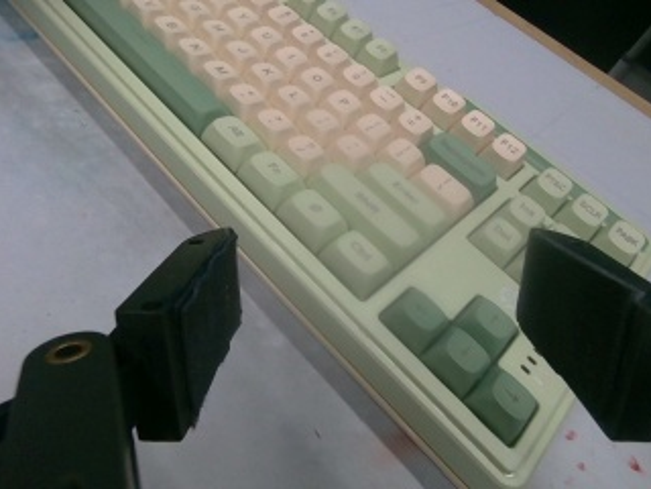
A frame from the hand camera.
Distance to the spot at column 328, row 111 exceeds distance to the spot at column 637, row 322 by how much? No need to be exact. Answer in a sentence.
=> The front-to-back separation from the spot at column 637, row 322 back to the spot at column 328, row 111 is 14 cm.
Does the spot at column 23, row 49 lie beyond 40 cm of the camera? Return a boolean.
=> False
Report the depth value at the spot at column 175, row 349. No need to be exact. Answer in a sentence.
=> The z-distance from the camera to the spot at column 175, row 349 is 7 cm.
camera to the spot at column 489, row 208 distance pls
No need to be exact. Answer in a sentence.
=> The range from the camera to the spot at column 489, row 208 is 19 cm.
